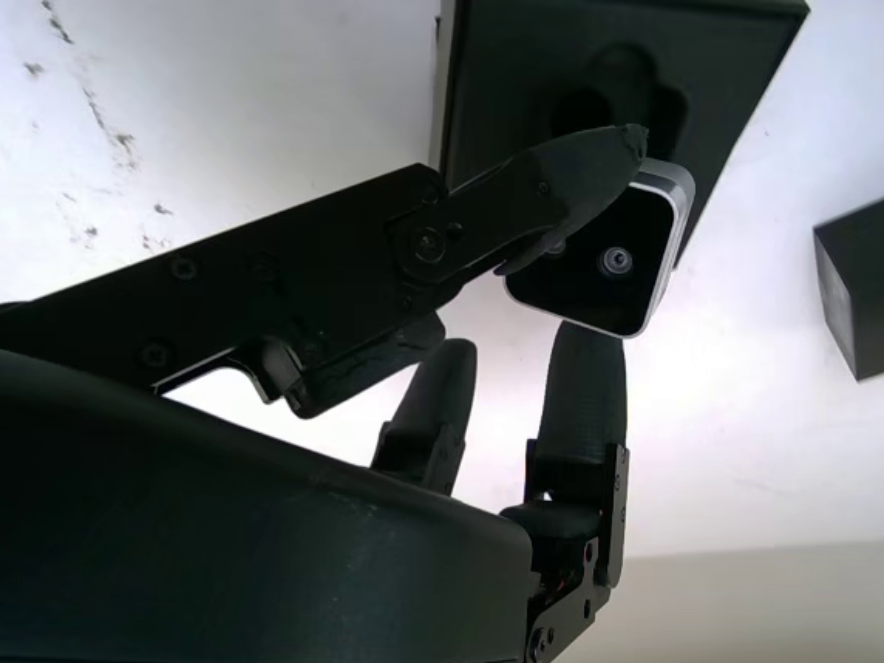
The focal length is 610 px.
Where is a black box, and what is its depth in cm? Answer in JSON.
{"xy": [530, 70], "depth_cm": 15.0}
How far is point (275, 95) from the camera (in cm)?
19.0
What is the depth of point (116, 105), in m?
0.188
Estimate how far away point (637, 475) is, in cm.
50.0
